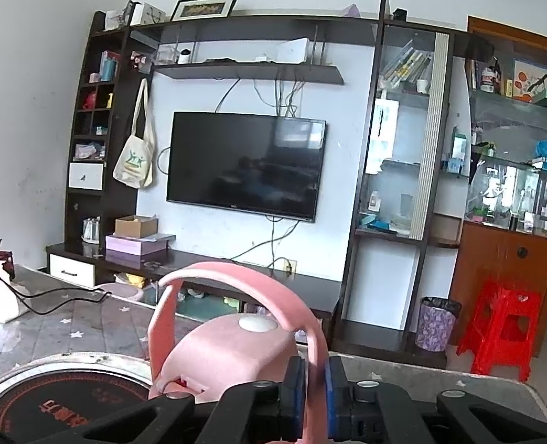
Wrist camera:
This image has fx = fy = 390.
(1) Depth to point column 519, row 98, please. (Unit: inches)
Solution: ~88.9 inches
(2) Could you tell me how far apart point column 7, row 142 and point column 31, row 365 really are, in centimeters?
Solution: ~224.4 centimeters
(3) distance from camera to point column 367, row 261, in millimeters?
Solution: ~2351 millimeters
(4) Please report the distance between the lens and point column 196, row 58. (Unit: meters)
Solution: ~2.598 meters
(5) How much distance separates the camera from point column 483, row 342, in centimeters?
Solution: ~193.8 centimeters
